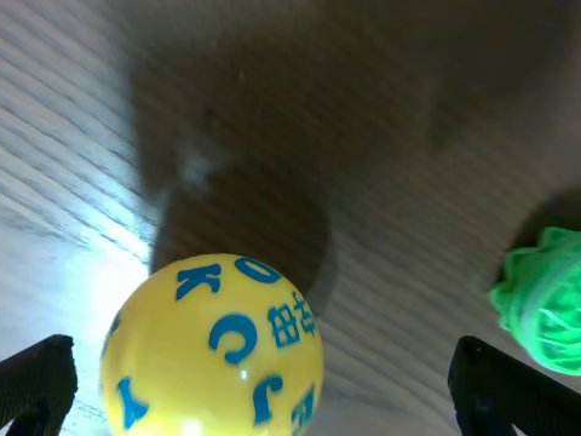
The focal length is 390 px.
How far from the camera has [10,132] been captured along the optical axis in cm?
12.0

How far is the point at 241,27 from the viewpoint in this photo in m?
0.119

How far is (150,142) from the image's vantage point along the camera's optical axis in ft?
0.416

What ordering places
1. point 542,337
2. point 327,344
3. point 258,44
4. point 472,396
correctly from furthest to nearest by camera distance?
point 327,344 > point 542,337 > point 258,44 > point 472,396

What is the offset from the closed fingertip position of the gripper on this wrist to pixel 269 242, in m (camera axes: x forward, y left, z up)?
(0.050, -0.001, 0.025)

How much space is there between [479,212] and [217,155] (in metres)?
0.098

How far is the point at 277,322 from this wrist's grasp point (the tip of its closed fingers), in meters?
0.011

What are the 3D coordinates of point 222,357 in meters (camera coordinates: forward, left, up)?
(0.091, 0.016, -0.033)

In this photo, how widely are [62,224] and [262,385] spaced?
9.2 cm

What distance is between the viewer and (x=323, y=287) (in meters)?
0.154

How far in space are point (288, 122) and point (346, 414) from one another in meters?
0.132

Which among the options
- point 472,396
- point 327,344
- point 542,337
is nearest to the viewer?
point 472,396

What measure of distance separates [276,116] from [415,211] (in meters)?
0.061

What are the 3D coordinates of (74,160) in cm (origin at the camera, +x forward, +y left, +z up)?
(12.5, 7.2, 1.9)

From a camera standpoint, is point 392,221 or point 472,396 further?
point 392,221

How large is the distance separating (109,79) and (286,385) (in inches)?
4.08

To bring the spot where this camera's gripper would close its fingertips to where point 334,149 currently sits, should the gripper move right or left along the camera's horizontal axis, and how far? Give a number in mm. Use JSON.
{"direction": "right", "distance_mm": 24}

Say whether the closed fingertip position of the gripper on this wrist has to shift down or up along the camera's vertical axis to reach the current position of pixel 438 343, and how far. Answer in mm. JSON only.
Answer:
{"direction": "down", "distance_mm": 19}

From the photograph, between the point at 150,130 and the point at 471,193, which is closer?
the point at 150,130

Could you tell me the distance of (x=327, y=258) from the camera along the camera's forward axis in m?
0.150

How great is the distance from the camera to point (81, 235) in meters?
0.134

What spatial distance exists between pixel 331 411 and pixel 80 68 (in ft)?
0.550

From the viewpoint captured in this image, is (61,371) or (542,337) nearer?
(61,371)

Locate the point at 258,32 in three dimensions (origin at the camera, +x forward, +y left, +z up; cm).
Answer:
(12.0, 1.0, 5.7)

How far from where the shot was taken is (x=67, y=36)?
0.370 ft

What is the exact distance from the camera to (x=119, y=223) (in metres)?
0.135

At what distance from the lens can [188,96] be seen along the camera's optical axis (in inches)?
4.86
